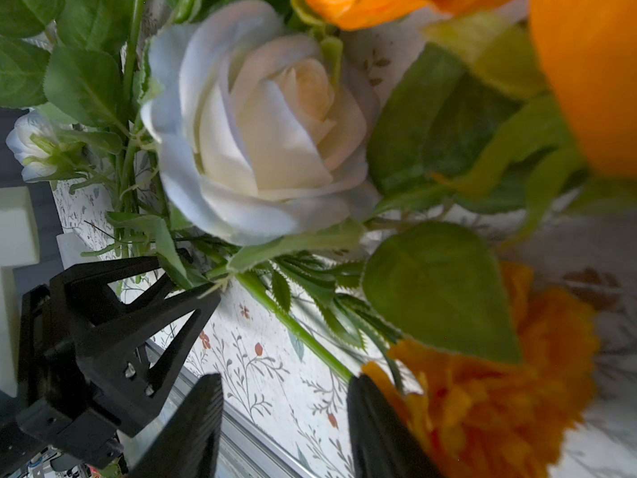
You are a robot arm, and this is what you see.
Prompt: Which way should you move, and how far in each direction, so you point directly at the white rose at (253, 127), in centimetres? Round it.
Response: 1 to the left, then 7 up

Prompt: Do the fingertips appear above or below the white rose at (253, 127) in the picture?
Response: below

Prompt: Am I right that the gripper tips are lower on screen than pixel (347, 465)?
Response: no

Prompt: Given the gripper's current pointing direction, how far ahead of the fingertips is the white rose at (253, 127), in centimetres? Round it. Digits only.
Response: 2

